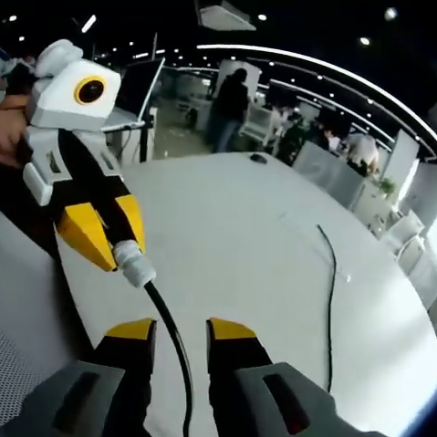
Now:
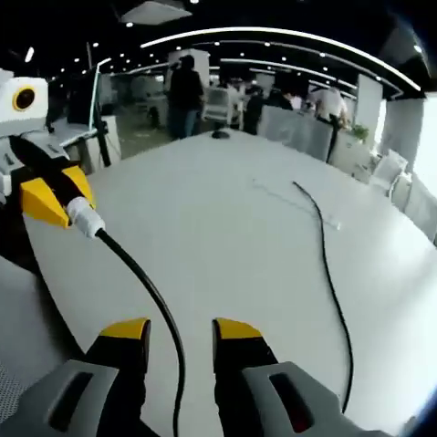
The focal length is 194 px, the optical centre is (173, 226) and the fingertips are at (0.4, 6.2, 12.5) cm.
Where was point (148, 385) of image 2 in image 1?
[152, 386]
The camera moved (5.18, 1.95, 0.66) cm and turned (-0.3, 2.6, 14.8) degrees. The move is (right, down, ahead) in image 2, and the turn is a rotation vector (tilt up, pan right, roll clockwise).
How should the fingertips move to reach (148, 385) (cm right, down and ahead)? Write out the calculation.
Match in image 1: (152, 386)
Lens distortion: too large to triangulate
Estimated depth ~ 18.3 cm
Right of the camera ~ -3.3 cm
Down from the camera ~ 20.2 cm
From the fingertips = (right, down, depth) - fingertips = (-3.3, 20.2, 18.3) - (0.4, 6.2, 12.5) = (-3.7, 14.0, 5.8) cm
Between the fingers? no
